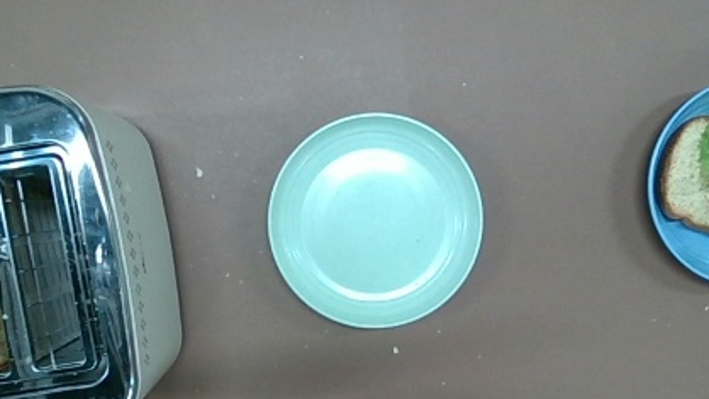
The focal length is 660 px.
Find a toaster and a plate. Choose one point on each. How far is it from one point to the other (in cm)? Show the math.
Toaster: pixel (60, 182), depth ≈ 43.5 cm
Plate: pixel (377, 213), depth ≈ 62.2 cm
Difference across the image ≈ 22.4 cm
Depth difference = 62.2 - 43.5 = 18.7 cm
Distance = sqrt(difference across the image^2 + depth difference^2) = sqrt(22.4^2 + 18.7^2) = 29.2 cm
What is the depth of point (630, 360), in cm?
64.9
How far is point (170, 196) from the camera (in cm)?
62.1
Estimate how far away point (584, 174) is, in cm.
63.2
